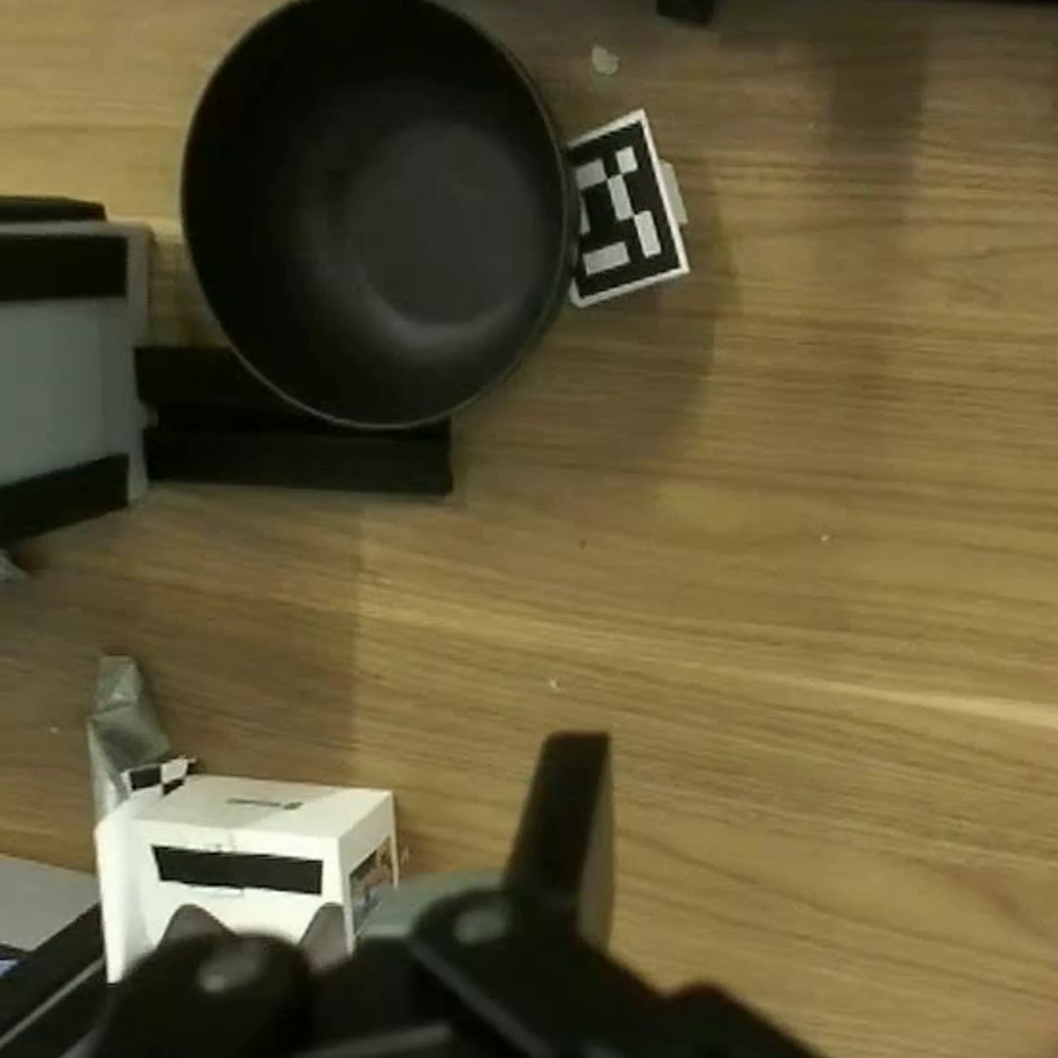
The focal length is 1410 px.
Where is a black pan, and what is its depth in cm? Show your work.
Pixel: (376, 160)
Endpoints: (226, 57), (522, 353)
Apparent size = sqrt((522 - 226)**2 + (353 - 57)**2) = 419 px
Actual size ~ 17.0 cm
Distance from the camera = focal length * actual size / apparent size = 1410 * 17.0 / 419 = 57.2 cm
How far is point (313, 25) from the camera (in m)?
0.587
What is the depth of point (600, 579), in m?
0.668
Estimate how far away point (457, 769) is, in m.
0.716
